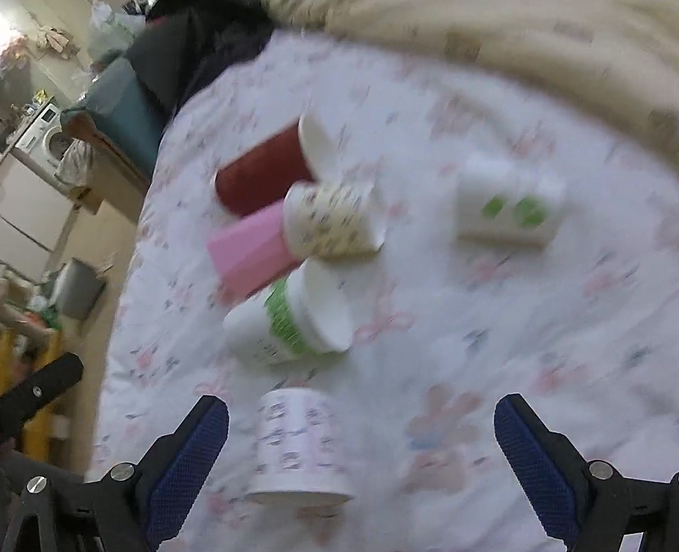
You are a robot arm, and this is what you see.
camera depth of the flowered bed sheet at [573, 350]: 20 cm
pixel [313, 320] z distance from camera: 22 cm
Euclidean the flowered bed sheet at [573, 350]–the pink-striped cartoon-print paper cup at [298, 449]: 20 cm
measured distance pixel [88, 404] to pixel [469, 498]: 150 cm
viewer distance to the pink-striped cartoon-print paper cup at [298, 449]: 19 cm
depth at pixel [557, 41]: 27 cm
